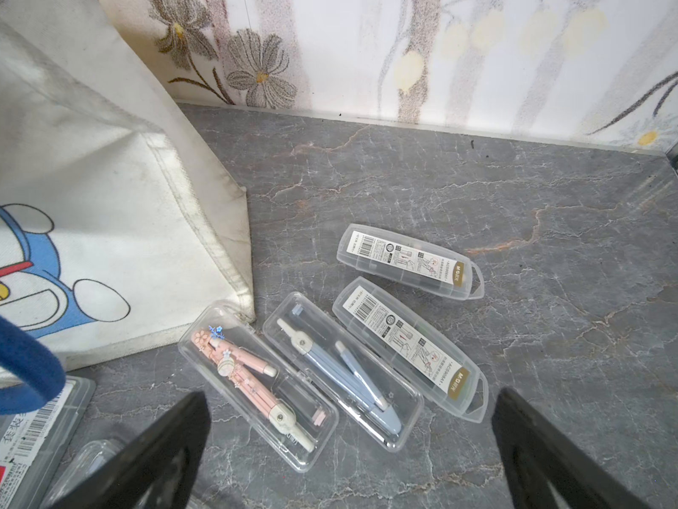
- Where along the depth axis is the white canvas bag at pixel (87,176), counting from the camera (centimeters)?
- 13.7 centimeters
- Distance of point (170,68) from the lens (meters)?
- 0.419 meters
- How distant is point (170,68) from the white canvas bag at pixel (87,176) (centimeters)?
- 37.9 centimeters
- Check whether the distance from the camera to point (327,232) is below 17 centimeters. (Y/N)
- N
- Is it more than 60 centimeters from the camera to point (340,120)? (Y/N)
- N
